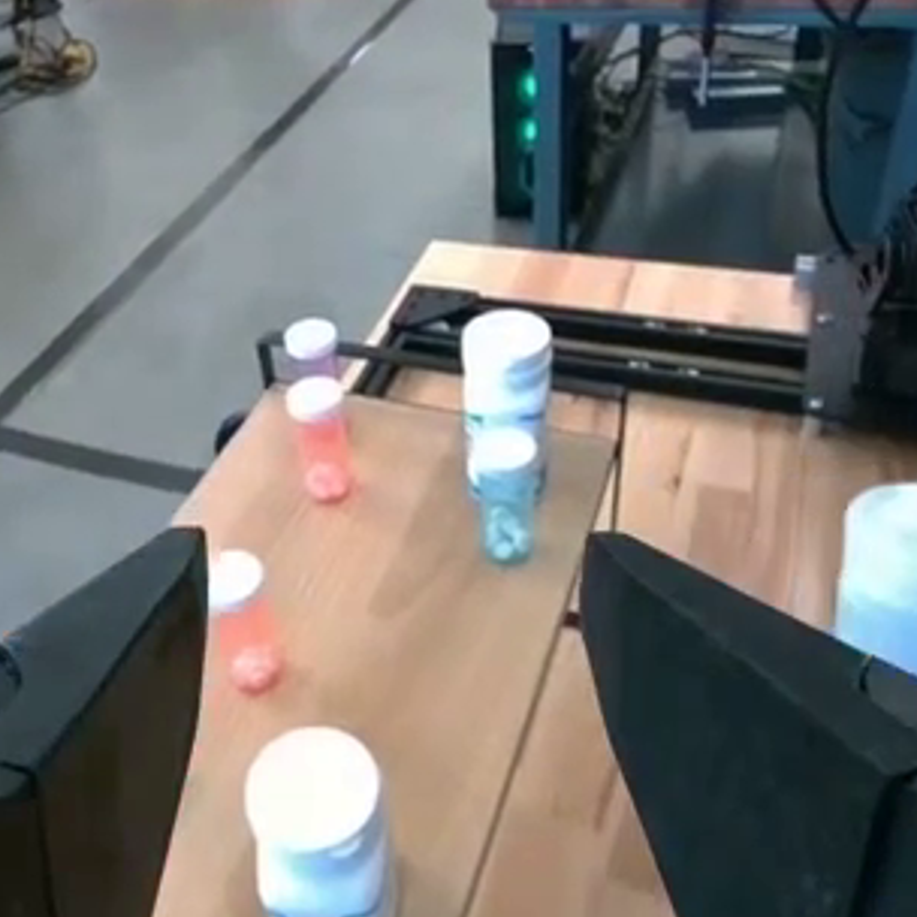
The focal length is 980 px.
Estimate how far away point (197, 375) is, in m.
2.265
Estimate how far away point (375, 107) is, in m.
3.281
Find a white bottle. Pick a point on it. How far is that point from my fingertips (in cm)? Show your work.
Where the fingertips would meet: pixel (413, 580), depth ≈ 11.0 cm
White bottle: pixel (312, 788), depth ≈ 27.7 cm
Forward = object depth - fingertip depth = 27.7 - 11.0 = 16.7 cm
Right of the fingertips ≈ -1.3 cm
Down from the fingertips ≈ 8.9 cm
Straight-line distance = √(forward² + right² + down²) = √(16.7² + (-1.3)² + 8.9²) = 19.0 cm
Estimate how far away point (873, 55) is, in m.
1.666
